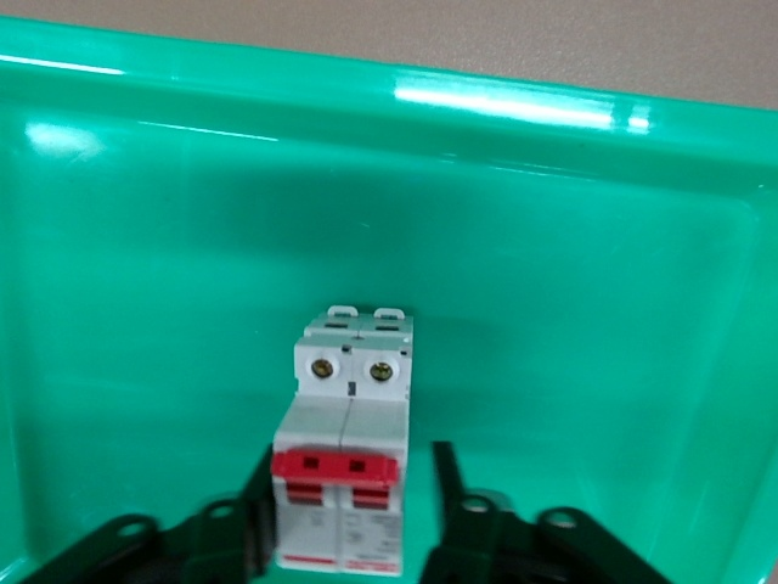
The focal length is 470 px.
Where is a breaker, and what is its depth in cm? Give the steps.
Pixel: (342, 437)
Opposite edges: (275, 435), (407, 442)
Apparent size = √((407 − 275)² + (442 − 435)²) = 132 px
True size ≈ 3.6 cm
Distance from the camera = focal length × true size ÷ apparent size = 470 × 3.6 ÷ 132 = 12.8 cm
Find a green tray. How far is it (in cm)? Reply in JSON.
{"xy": [574, 242], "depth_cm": 16.5}
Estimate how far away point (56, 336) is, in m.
0.192
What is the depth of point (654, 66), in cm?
14.9
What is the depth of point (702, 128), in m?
0.134
